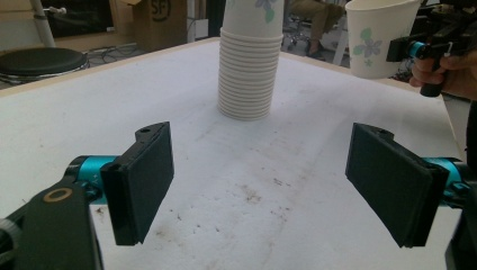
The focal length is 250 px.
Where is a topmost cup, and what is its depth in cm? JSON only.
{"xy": [252, 16], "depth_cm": 24.8}
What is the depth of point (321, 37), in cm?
294.2
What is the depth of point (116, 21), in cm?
254.8
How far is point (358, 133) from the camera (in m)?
0.100
